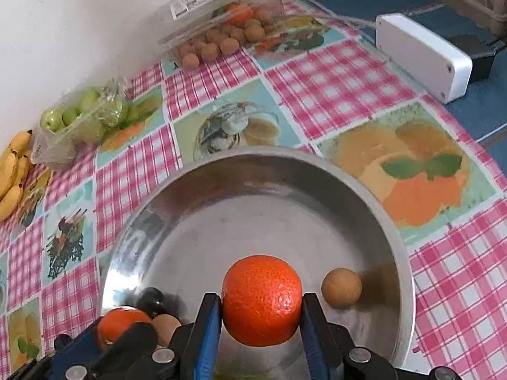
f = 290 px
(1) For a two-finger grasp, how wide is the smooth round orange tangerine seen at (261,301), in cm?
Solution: 3.3 cm
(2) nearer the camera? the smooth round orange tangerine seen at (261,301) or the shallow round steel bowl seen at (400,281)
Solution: the smooth round orange tangerine
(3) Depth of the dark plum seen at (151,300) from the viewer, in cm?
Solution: 20.7 cm
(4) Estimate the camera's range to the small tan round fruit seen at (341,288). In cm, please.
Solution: 16.7 cm
